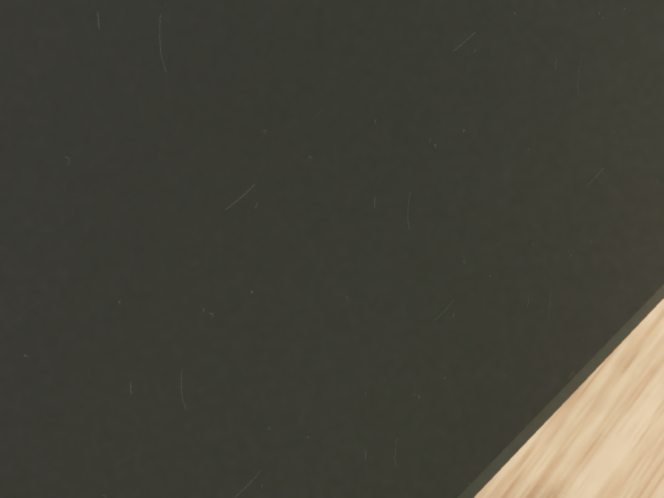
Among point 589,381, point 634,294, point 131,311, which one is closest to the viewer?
point 131,311

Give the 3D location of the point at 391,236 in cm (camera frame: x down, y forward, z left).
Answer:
(-0.3, 43.5, -1.7)

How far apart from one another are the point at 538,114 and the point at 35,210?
222mm

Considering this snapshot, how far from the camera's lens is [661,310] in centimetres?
81.4

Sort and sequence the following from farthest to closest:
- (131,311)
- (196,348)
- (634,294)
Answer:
(634,294), (196,348), (131,311)

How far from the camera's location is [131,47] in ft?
1.02

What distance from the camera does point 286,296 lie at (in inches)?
15.73

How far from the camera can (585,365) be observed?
61.7 centimetres

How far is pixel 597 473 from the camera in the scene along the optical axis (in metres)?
0.72

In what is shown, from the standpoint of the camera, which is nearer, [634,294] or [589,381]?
[634,294]

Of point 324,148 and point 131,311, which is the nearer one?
point 131,311

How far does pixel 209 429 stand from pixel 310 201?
0.06 m

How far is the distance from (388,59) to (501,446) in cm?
22.2

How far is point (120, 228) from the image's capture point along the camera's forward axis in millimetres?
330

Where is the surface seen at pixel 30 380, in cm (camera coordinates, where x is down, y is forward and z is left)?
(2.8, 32.5, 6.4)

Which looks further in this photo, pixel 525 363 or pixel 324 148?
pixel 525 363

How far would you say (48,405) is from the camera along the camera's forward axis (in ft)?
1.09

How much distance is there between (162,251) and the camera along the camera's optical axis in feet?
1.14

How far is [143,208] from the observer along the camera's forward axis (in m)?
0.33

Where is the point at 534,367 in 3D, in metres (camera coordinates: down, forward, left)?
(0.044, 0.569, -0.075)

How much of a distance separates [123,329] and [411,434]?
6.93 inches

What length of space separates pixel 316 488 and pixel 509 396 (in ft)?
0.41

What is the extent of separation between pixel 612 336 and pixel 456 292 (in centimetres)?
16.4
